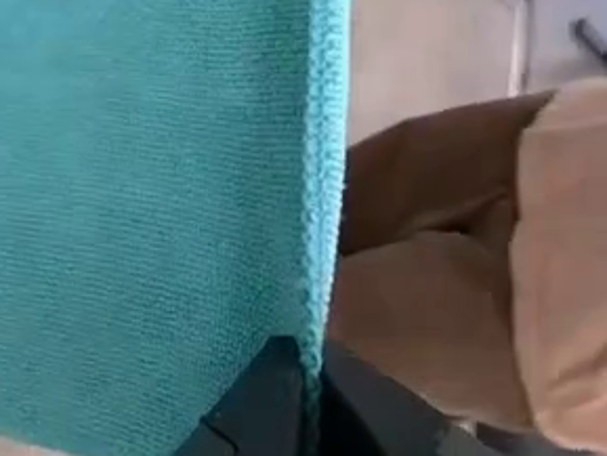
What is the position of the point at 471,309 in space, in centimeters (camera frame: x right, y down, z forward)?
(16.5, 8.2, 68.6)

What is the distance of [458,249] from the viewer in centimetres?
71.7

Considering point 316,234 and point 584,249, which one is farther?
point 584,249

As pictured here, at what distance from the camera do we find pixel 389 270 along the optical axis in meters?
0.764

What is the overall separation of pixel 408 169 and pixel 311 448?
69.5cm

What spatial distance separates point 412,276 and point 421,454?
2.236 ft

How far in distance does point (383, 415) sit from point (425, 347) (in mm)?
668

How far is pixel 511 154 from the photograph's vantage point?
0.670 m

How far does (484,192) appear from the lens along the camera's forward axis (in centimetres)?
69.3

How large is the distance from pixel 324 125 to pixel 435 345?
63.7 centimetres

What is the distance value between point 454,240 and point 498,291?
0.257ft

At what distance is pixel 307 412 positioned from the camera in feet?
0.294

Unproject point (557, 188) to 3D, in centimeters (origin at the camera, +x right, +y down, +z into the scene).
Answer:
(22.3, -3.4, 62.1)

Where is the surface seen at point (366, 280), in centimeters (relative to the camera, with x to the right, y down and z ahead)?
(7.0, 6.0, 78.1)

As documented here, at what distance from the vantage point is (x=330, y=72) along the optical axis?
0.107m

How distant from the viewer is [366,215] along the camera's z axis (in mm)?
816

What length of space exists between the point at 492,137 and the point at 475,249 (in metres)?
0.112

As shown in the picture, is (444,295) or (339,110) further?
(444,295)

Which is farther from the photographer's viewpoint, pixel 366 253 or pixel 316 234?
pixel 366 253

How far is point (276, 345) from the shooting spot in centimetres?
10.1

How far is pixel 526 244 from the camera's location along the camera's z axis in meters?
0.642
